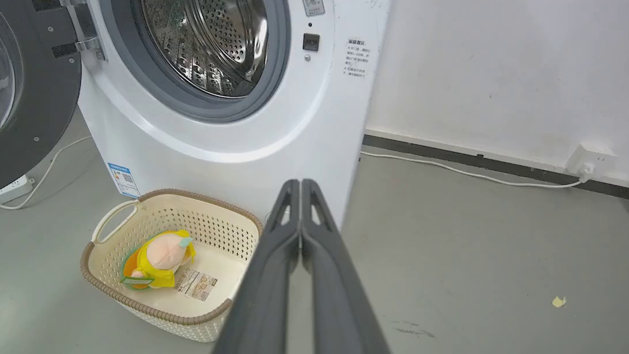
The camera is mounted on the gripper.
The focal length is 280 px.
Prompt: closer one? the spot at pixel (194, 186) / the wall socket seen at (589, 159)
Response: The spot at pixel (194, 186) is closest.

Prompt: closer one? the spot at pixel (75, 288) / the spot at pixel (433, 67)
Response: The spot at pixel (75, 288) is closest.

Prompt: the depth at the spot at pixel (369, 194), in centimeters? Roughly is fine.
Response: Roughly 90 centimetres from the viewpoint.

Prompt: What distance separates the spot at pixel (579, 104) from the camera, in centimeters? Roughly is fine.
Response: Estimated at 85 centimetres.

